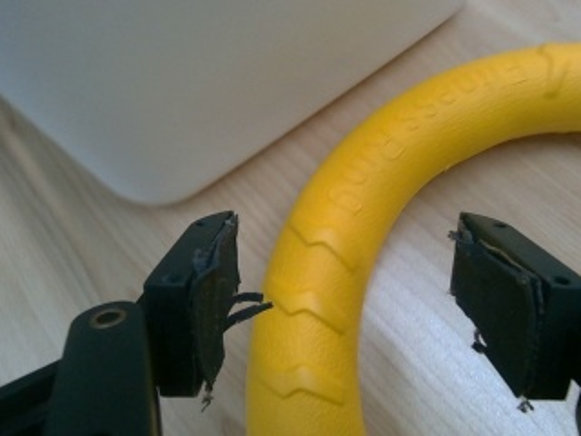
- How far into the scene is the spot at pixel (347, 318), counting from the camera?
[1] 8 cm
[2] 14 cm
[3] 24 cm
- [2] 14 cm
- For this photo, is the spot at pixel (162, 240) or the spot at pixel (46, 60) closer to the camera?
[1] the spot at pixel (46, 60)
[2] the spot at pixel (162, 240)
- [1] the spot at pixel (46, 60)
- In this picture, how far from the camera is the spot at pixel (436, 108)?
[1] 49 cm
[2] 29 cm
[3] 17 cm
- [3] 17 cm
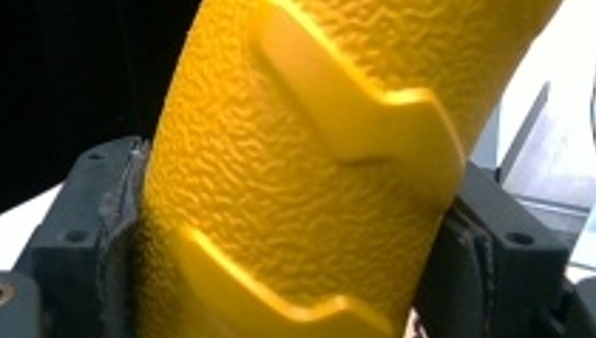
- How far into the scene is the spot at pixel (574, 302), counting from the camera?
[1] 3 cm
[2] 7 cm
[3] 4 cm
- [2] 7 cm
- For this photo, is the spot at pixel (333, 44) or the spot at pixel (543, 200) closer to the camera?
[1] the spot at pixel (333, 44)
[2] the spot at pixel (543, 200)
- [1] the spot at pixel (333, 44)
- In this picture, how far from the camera is the spot at pixel (12, 18)?
[1] 226 cm
[2] 133 cm
- [2] 133 cm
